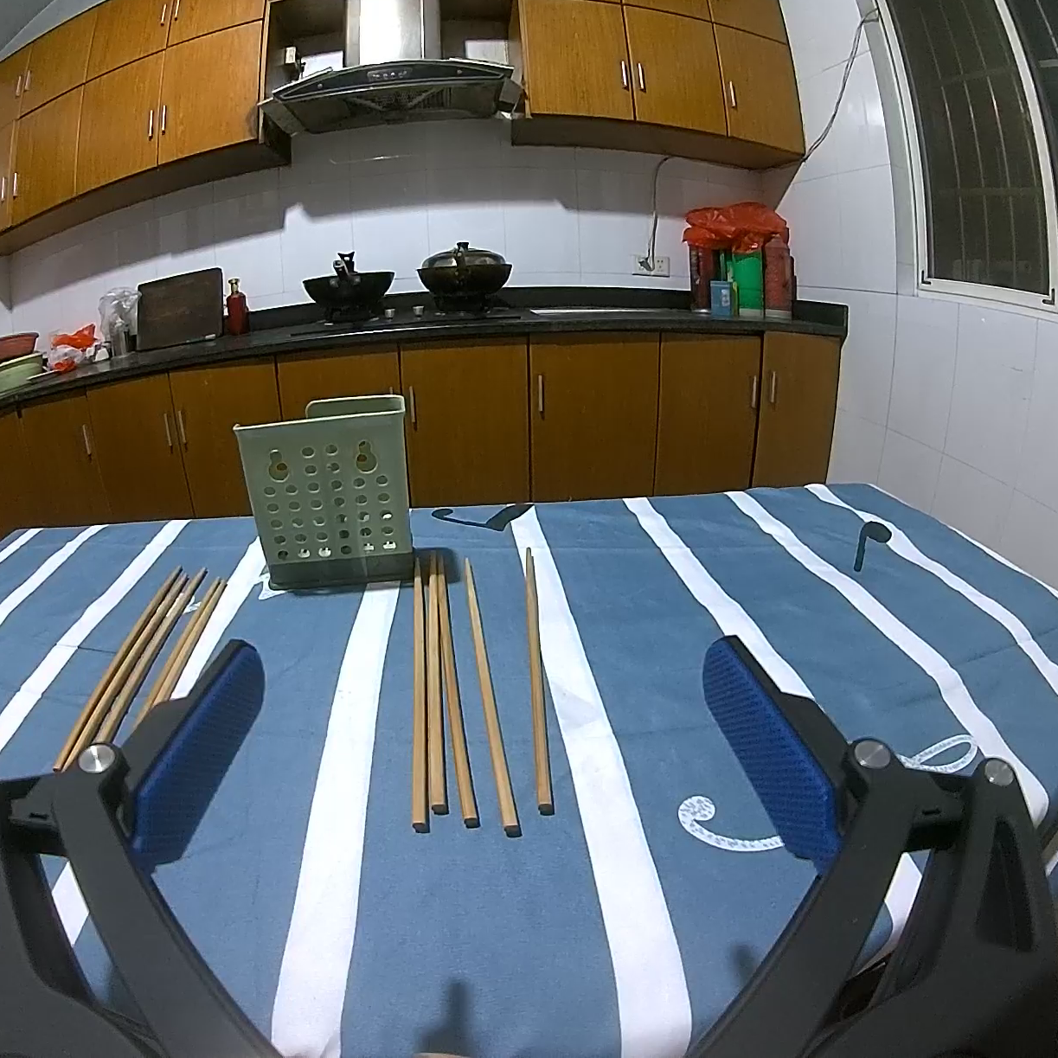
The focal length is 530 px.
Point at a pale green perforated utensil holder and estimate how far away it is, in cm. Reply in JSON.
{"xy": [323, 477], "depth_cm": 40.1}
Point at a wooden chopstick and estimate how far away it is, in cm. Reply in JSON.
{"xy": [482, 657], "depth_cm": 33.9}
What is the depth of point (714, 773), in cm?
23.6
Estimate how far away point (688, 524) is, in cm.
52.9
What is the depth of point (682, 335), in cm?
155.4
